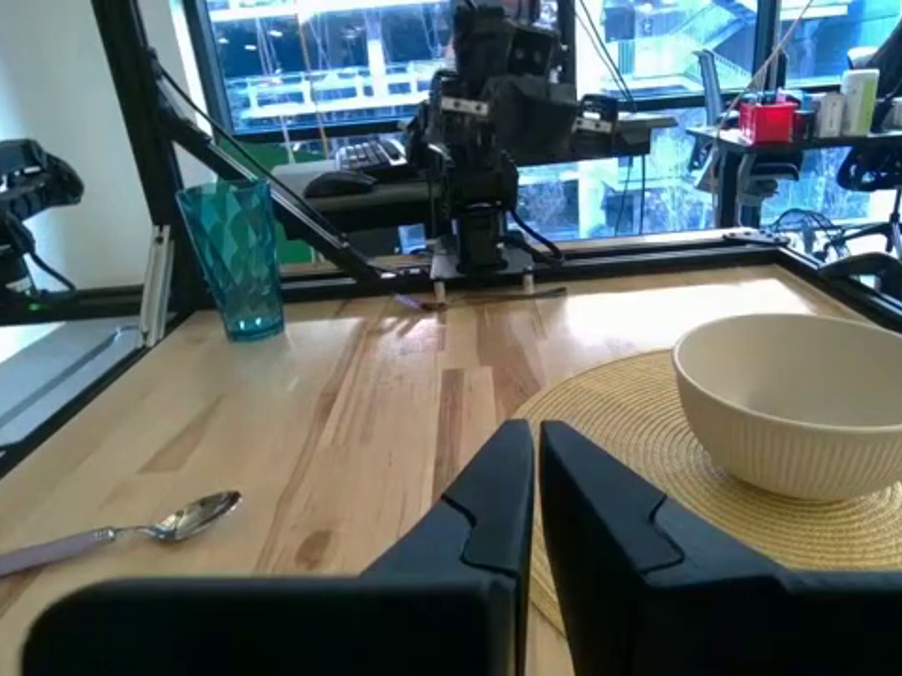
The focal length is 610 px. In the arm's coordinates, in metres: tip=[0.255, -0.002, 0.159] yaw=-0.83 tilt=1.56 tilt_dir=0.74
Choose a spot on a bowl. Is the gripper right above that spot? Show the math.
Bowl: pixel (820, 400)
Where the gripper would land: below the image
Error right in the image ≈ 0.199 m
Error up in the image ≈ 0.262 m
Image right, in the arm's axes = (cos(yaw), sin(yaw)) = (cos(-0.83), sin(-0.83)) = (0.675, -0.738)
Image up, in the arm's axes = (-sin(yaw), cos(yaw)) = (0.738, 0.675)
Move = error right × image right + error up × image up = 0.199 × (0.675, -0.738) + 0.262 × (0.738, 0.675) = (0.328, 0.030) m
Goal = tip + move = (0.255, -0.002) + (0.328, 0.030) = (0.583, 0.028) m
Length of the move = √(0.328² + 0.030²) = 0.329 m
Lined up (within 0.02 m)? 0.329 ≥ 0.02, so no
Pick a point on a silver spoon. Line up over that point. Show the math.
Silver spoon: pixel (198, 515)
Where the gripper would land: below the image
Error right in the image ≈ -0.202 m
Error up in the image ≈ 0.215 m
Image right, in the arm's axes = (cos(yaw), sin(yaw)) = (cos(-0.83), sin(-0.83)) = (0.675, -0.738)
Image up, in the arm's axes = (-sin(yaw), cos(yaw)) = (0.738, 0.675)
Move = error right × image right + error up × image up = -0.202 × (0.675, -0.738) + 0.215 × (0.738, 0.675) = (0.022, 0.294) m
Goal = tip + move = (0.255, -0.002) + (0.022, 0.294) = (0.277, 0.292) m
Length of the move = √(0.022² + 0.294²) = 0.295 m
Lined up to begin with (within 0.02 m)? 0.295 ≥ 0.02, so no
